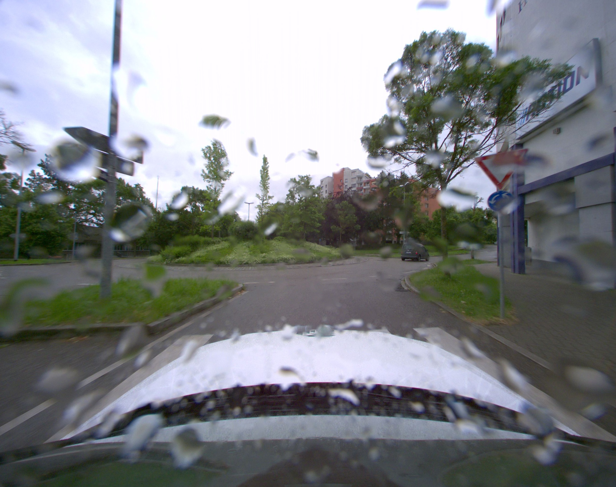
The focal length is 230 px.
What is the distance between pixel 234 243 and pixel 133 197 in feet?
63.1

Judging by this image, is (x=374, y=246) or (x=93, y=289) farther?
(x=374, y=246)

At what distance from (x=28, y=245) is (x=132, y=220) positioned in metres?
10.2

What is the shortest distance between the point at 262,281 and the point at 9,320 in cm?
599

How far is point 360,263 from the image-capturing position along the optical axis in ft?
59.3

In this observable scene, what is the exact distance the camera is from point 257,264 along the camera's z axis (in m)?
16.0

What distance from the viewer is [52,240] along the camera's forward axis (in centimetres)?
2860

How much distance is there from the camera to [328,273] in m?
11.6

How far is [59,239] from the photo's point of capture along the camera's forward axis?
2874cm

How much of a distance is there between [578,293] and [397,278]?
5.43 metres

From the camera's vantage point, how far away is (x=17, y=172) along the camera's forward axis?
14.5m

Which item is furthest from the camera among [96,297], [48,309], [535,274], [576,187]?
[535,274]

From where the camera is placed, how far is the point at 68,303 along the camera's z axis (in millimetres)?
4444

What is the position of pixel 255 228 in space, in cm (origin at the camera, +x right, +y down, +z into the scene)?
(-547, -134, 2223)

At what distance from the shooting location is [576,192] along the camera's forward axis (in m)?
9.35

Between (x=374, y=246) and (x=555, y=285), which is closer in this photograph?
(x=555, y=285)

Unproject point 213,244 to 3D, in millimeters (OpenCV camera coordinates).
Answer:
(-9038, 215, 21142)

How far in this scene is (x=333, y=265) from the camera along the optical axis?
1601 centimetres

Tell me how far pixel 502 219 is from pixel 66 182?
188ft

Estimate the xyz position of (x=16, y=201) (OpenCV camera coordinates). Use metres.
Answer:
(-18.14, -2.45, 14.12)

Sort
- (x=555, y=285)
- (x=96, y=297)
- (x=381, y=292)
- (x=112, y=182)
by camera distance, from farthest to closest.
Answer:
1. (x=555, y=285)
2. (x=381, y=292)
3. (x=96, y=297)
4. (x=112, y=182)

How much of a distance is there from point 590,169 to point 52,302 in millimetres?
16717

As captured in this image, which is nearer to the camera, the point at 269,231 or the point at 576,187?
the point at 576,187
